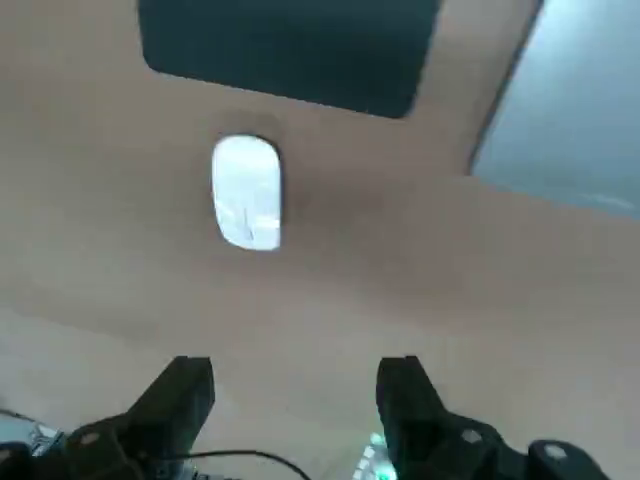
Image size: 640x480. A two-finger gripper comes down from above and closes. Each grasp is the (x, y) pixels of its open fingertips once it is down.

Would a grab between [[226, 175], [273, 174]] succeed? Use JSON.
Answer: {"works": false, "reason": "too_narrow"}

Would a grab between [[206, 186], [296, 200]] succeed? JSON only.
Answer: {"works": true}

